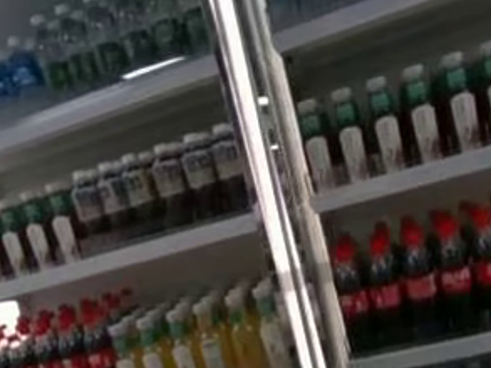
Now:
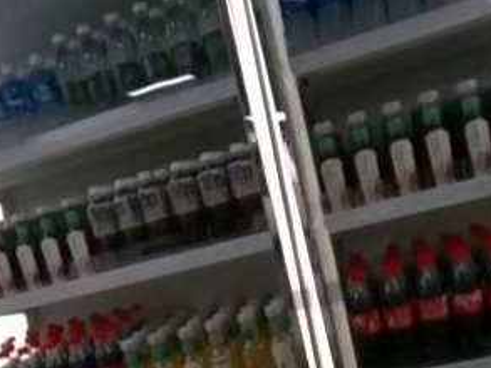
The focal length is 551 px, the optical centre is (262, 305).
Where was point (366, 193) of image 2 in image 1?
[351, 171]
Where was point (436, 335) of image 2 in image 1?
[425, 314]
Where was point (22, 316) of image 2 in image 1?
[14, 304]
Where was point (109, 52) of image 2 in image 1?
[89, 33]
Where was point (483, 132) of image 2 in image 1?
[469, 107]
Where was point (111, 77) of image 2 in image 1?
[92, 59]
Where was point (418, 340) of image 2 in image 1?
[406, 319]
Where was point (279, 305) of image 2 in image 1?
[266, 287]
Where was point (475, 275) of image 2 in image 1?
[462, 252]
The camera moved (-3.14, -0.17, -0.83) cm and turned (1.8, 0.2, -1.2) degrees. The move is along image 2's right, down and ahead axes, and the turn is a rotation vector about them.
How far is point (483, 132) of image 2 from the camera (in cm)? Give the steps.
Match in image 1: (469, 107)
Lens distortion: small
Corrected for the turn = (469, 107) rotated by (-1.8, -0.2, 1.2) degrees = (469, 131)
Parallax in x = 469 - 483 = -14 px
Pixels from centre = 469 - 262 = 207 px
Depth = (focal length * move right - pixels from centre * move ahead) / parallax = (551 * (-3.14) - 207 * (-0.83)) / (-14) = (-1730.14 - (-171.81)) / (-14) = -1558.33 / (-14) = 111.3 cm
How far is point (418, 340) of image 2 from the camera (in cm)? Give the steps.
Match in image 1: (406, 319)
Lens distortion: small
Corrected for the turn = (406, 319) rotated by (-1.8, -0.2, 1.2) degrees = (404, 339)
Parallax in x = 404 - 418 = -14 px
Pixels from centre = 404 - 262 = 142 px
Depth = (focal length * move right - pixels from centre * move ahead) / parallax = (551 * (-3.14) - 142 * (-0.83)) / (-14) = (-1730.14 - (-117.86)) / (-14) = -1612.28 / (-14) = 115.2 cm
